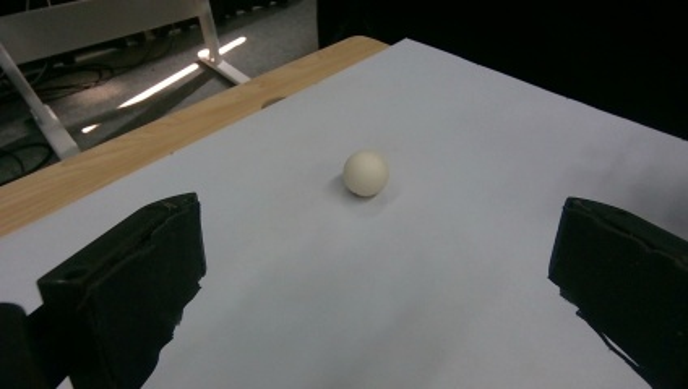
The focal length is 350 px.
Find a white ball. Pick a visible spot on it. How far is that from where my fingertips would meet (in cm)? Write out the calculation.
Where the fingertips would meet: at (374, 217), depth ≈ 11.4 cm
White ball: at (365, 169), depth ≈ 29.6 cm
Forward = object depth - fingertip depth = 29.6 - 11.4 = 18.2 cm
Right of the fingertips ≈ 0.9 cm
Down from the fingertips ≈ -2.9 cm
Total distance = √(forward² + right² + down²) = √(18.2² + 0.9² + (-2.9)²) = 18.5 cm
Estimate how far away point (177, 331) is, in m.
0.231
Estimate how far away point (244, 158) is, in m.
0.350
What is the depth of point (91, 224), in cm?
28.8
